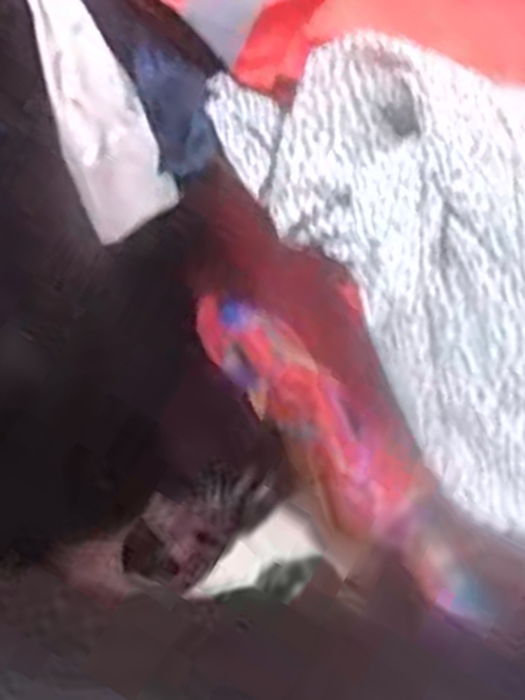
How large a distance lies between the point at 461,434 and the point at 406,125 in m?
0.183

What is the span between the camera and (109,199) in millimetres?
793

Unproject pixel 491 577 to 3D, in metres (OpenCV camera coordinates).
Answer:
(0.144, 0.143, 0.698)

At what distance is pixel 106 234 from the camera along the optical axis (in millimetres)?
815

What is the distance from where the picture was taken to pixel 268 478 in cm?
108.7

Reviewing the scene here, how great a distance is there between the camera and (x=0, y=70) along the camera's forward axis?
0.746 meters

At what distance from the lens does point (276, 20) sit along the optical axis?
2.278ft

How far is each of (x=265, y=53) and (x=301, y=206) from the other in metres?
0.120

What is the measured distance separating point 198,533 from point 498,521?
55.4cm

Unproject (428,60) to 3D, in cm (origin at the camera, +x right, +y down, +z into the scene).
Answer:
(9.5, -16.6, 61.6)

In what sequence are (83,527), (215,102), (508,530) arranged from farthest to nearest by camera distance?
(83,527)
(215,102)
(508,530)

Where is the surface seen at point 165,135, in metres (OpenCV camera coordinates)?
(-0.069, -0.151, 0.774)

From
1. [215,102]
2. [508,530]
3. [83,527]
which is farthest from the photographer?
[83,527]

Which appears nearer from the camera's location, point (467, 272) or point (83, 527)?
point (467, 272)

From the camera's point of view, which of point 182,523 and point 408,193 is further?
point 182,523

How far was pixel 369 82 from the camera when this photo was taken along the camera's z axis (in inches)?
25.60

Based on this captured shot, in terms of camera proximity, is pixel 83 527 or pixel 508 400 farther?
pixel 83 527

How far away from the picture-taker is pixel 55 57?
2.416ft

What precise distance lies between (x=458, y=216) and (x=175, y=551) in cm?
57.6

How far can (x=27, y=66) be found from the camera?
2.447 feet

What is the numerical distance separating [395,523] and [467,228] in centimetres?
25.2

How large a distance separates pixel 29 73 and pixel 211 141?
0.134 metres

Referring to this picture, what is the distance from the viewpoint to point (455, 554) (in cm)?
72.3
